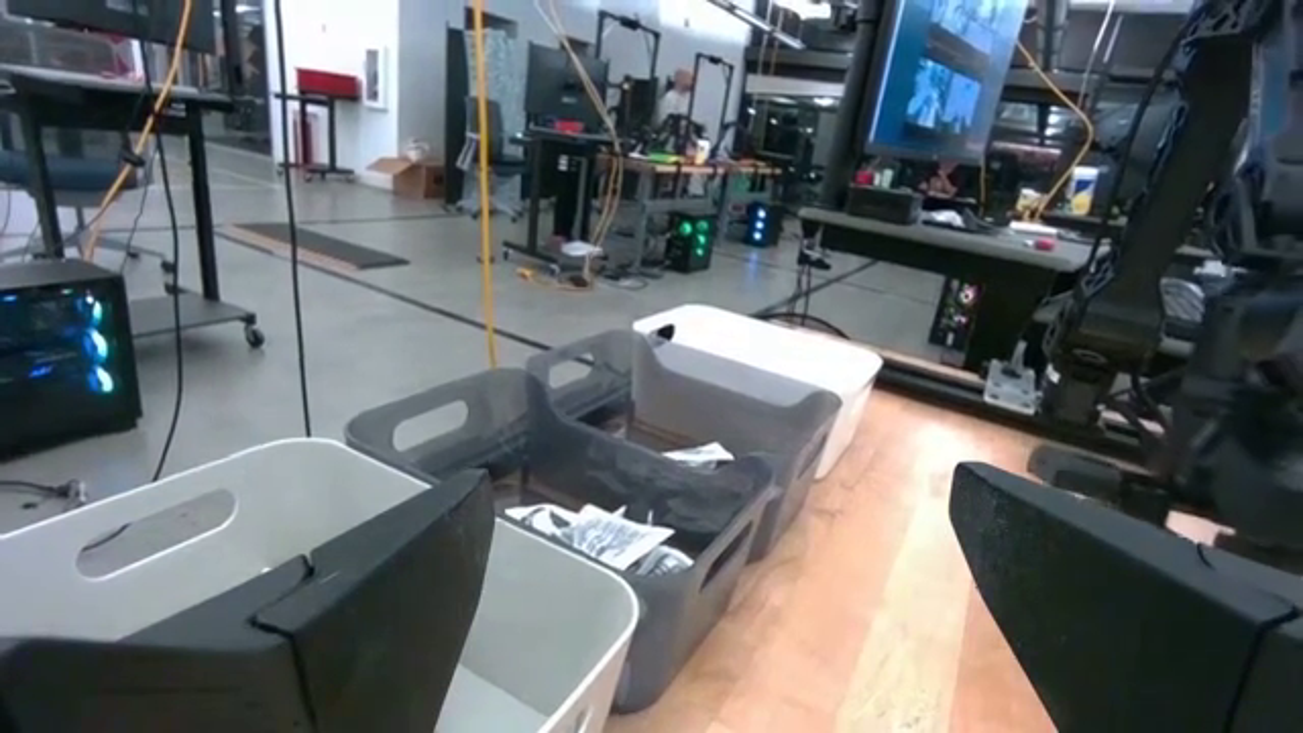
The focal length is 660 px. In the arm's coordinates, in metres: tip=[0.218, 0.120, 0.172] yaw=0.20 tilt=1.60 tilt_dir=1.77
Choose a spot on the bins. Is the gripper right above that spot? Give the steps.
Bins: pixel (672, 436)
Going straight down, the gripper lands: below the picture
Error right in the picture ≈ 0.024 m
Error up in the picture ≈ 0.397 m
Picture right, in the arm's axes = (cos(yaw), sin(yaw)) = (cos(0.20), sin(0.20)) = (0.980, 0.199)
Picture up, in the arm's axes = (-sin(yaw), cos(yaw)) = (-0.199, 0.980)
Move = error right * picture right + error up * picture up = 0.024 * (0.980, 0.199) + 0.397 * (-0.199, 0.980) = (-0.055, 0.394) m
Target = tip + move = (0.218, 0.120) + (-0.055, 0.394) = (0.163, 0.514) m
Length of the move = sqrt((-0.055)^2 + 0.394^2) = 0.398 m
Lined up (within 0.02 m)? 0.398 >= 0.02, so no
